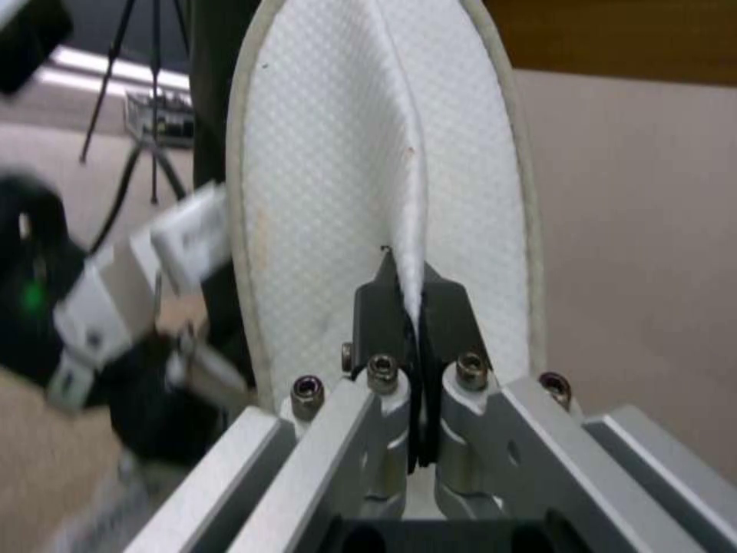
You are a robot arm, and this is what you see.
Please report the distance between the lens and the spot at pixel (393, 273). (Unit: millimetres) 132 mm or so.
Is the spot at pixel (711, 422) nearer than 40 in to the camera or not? Yes.
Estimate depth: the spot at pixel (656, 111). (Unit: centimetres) It's about 70.0 cm away.
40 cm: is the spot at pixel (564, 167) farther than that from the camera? Yes.
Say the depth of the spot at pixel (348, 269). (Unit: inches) Somewhere near 6.4 in.
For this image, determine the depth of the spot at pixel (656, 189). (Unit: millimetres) Maybe 709 mm.
